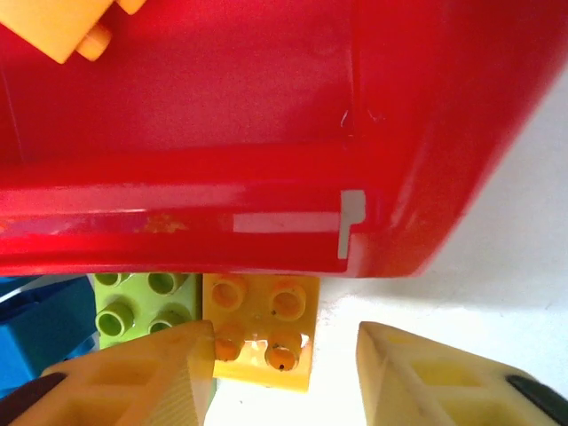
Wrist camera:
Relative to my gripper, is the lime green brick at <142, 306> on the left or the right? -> Left
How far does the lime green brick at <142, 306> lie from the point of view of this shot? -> 100 millimetres
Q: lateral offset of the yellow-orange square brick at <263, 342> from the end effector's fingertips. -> Left 7 millimetres
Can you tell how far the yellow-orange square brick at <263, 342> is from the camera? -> 98 millimetres
